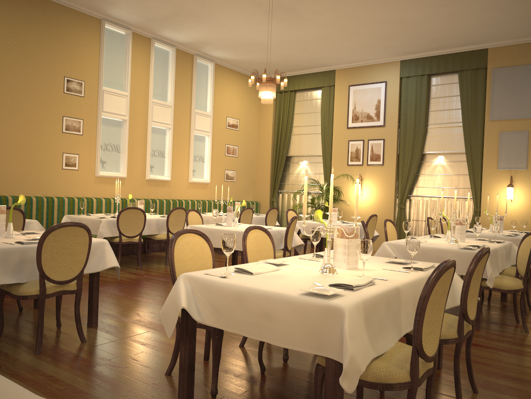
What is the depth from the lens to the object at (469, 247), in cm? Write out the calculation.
Edge pixels: (458, 246), (478, 249)
Actual span parallel to the image plane: about 20.0 cm
Apparent span = sqrt((478 - 458)^2 + (249 - 246)^2) = 20 px
Focal length: about 460 px
Depth = focal length * actual span / apparent span = 460 * 20.0 / 20 = 460.0 cm
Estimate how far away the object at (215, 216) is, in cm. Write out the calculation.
Edge pixels: (217, 209), (213, 225)
Actual span parallel to the image plane: about 22.2 cm
Apparent span = sqrt((217 - 213)^2 + (225 - 209)^2) = 16 px
Depth = focal length * actual span / apparent span = 460 * 22.2 / 16 = 638.2 cm
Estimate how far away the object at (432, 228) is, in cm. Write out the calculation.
Edge pixels: (432, 219), (433, 237)
Actual span parallel to the image plane: about 23.3 cm
Apparent span = sqrt((433 - 432)^2 + (237 - 219)^2) = 18 px
Depth = focal length * actual span / apparent span = 460 * 23.3 / 18 = 595.4 cm
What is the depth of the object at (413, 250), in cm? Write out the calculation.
Edge pixels: (412, 235), (412, 271)
Actual span parallel to the image plane: about 23.5 cm
Apparent span = 271 - 235 = 36 px
Depth = focal length * actual span / apparent span = 460 * 23.5 / 36 = 300.3 cm
